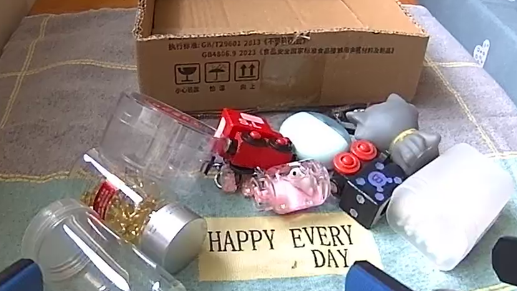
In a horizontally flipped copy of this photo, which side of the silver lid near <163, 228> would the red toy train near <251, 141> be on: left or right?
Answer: left
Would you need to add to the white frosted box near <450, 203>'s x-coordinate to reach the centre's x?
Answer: no
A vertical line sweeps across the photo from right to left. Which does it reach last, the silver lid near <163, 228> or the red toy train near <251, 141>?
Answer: the silver lid
